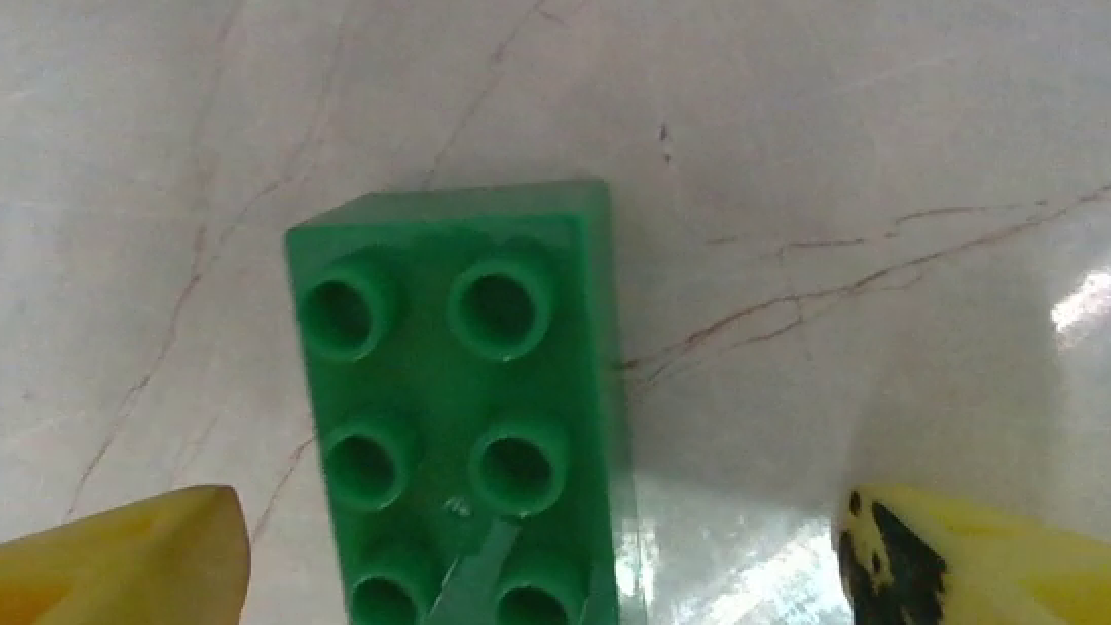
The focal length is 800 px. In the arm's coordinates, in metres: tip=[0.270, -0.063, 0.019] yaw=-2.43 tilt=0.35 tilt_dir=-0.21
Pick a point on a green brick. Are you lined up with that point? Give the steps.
Green brick: at (455, 313)
Spot straight below the gripper: (542, 526)
Offset right in the image ≈ -0.005 m
Offset up in the image ≈ 0.031 m
Image right, in the arm's axes = (cos(yaw), sin(yaw)) = (cos(-2.43), sin(-2.43)) = (-0.757, -0.653)
Image up, in the arm's axes = (-sin(yaw), cos(yaw)) = (0.653, -0.757)
Move = offset right · image right + offset up · image up = -0.005 · (-0.757, -0.653) + 0.031 · (0.653, -0.757) = (0.024, -0.020) m
Target = tip + move = (0.270, -0.063) + (0.024, -0.020) = (0.294, -0.083) m
Length of the move = √(0.024² + (-0.020)²) = 0.031 m
Lined up (within 0.02 m)? 0.031 ≥ 0.02, so no
